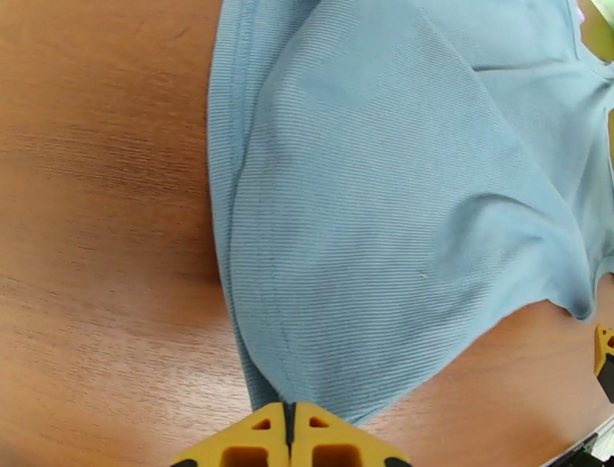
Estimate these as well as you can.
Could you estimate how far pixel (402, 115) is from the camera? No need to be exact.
Its depth is about 17 centimeters.
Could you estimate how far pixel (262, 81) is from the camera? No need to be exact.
Its depth is about 15 centimeters.
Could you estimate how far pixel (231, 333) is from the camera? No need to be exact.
Its depth is about 15 centimeters.
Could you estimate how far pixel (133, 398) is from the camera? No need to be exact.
Its depth is about 14 centimeters.
